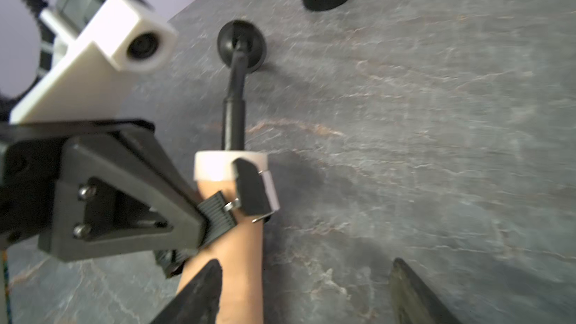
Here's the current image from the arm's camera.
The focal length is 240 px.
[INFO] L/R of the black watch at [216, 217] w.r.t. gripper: Left
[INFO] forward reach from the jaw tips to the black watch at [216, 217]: 3.8 centimeters
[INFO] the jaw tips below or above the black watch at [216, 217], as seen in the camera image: Below
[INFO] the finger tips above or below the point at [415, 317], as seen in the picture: Above
